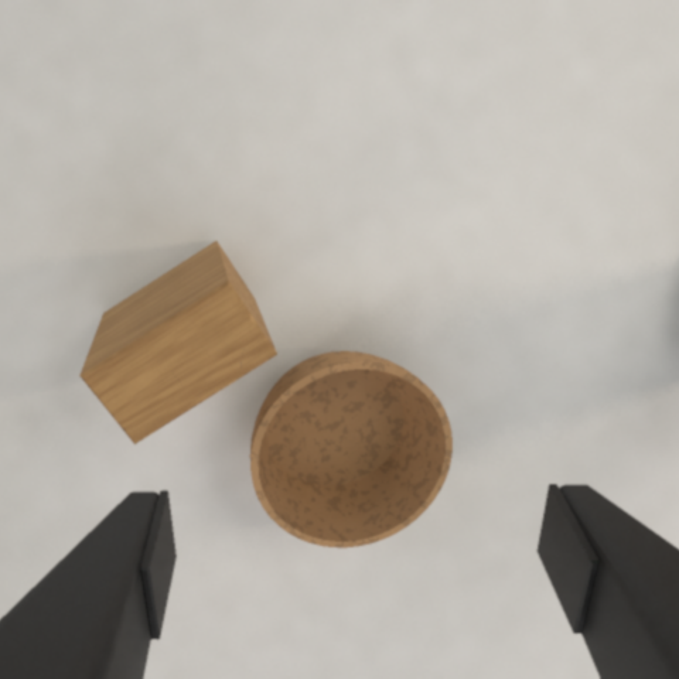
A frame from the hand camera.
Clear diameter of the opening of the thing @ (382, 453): 0.072 metres
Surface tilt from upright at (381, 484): 17 deg
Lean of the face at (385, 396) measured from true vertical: 90 deg
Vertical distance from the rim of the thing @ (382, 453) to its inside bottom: 0.031 metres
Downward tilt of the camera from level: 68 deg
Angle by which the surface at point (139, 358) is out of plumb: 90 deg
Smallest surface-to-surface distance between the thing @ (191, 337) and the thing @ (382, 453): 0.025 metres
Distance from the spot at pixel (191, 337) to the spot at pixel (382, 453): 0.128 metres
